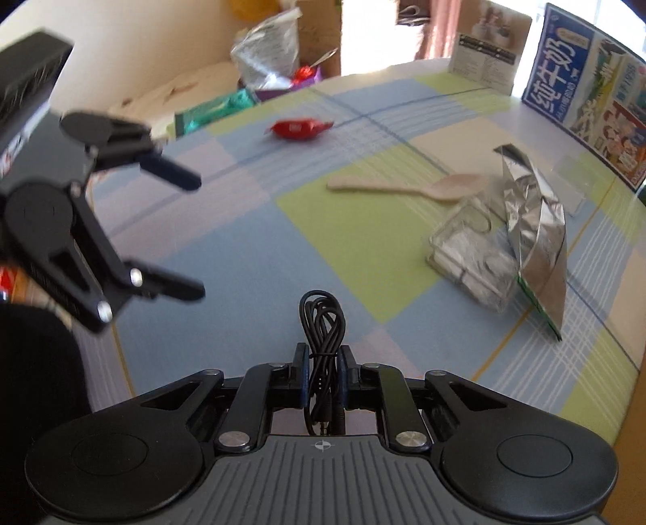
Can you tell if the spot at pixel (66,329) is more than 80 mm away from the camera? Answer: Yes
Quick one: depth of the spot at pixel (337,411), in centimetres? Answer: Depth: 11.4 cm.
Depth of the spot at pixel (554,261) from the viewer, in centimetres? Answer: 17.0 cm, roughly.
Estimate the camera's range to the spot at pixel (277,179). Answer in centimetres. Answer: Roughly 26.8 cm from the viewpoint.
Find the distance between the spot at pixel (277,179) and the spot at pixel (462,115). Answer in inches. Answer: Straight line: 11.2 in.
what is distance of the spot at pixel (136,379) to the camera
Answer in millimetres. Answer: Maybe 169 mm.
